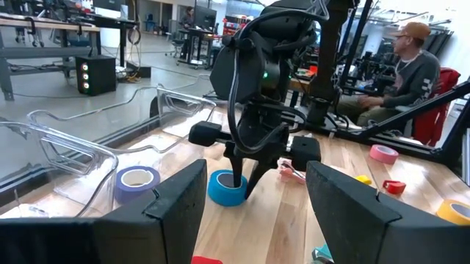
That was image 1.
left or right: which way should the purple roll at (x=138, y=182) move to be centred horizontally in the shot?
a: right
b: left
a
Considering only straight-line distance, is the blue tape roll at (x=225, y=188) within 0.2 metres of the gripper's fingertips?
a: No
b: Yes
a
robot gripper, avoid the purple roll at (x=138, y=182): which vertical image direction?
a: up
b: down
a
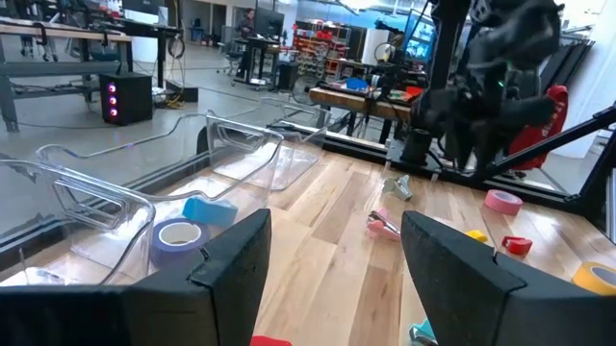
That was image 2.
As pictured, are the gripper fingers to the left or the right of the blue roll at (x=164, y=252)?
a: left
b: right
b
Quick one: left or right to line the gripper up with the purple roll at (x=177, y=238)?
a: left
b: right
a
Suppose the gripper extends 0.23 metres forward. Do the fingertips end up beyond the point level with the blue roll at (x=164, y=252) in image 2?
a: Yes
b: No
a
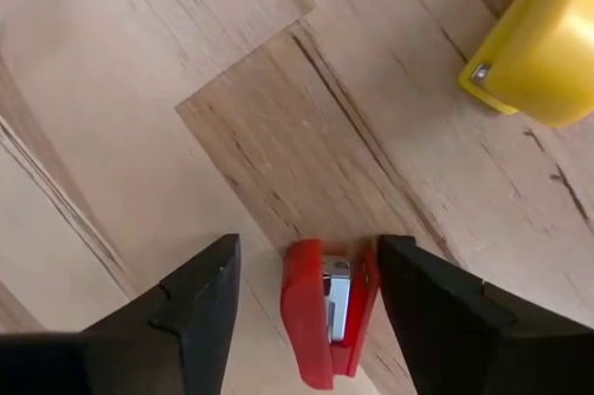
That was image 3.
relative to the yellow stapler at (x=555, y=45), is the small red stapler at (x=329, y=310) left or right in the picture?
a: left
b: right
a
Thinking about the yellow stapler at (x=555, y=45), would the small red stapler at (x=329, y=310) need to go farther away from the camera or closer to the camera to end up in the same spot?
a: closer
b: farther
a
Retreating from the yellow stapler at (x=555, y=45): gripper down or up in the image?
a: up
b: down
b
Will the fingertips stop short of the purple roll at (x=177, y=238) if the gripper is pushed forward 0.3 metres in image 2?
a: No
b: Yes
a
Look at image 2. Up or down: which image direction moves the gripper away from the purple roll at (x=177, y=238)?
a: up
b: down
a
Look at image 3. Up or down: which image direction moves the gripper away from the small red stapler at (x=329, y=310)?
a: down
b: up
b
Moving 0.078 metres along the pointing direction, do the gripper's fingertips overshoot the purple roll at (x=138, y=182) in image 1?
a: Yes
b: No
b
